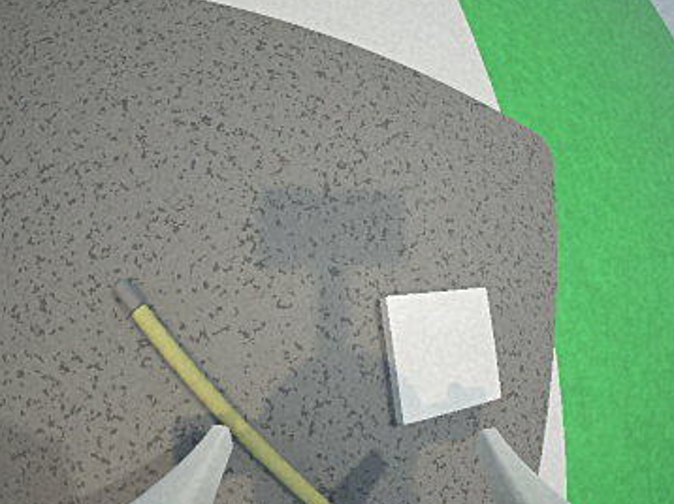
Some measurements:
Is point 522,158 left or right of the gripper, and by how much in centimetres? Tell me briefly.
Should be 11.2 centimetres to the right.
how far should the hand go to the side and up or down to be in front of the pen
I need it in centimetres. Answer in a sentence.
Slide 5.2 centimetres to the left and 0.7 centimetres up.
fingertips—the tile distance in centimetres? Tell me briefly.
6.8 centimetres, roughly.
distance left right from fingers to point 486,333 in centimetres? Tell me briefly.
6.7 centimetres to the right, approximately.
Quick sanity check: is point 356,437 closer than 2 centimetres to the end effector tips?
no
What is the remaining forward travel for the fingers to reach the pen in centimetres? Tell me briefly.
About 1.2 centimetres along the axis.
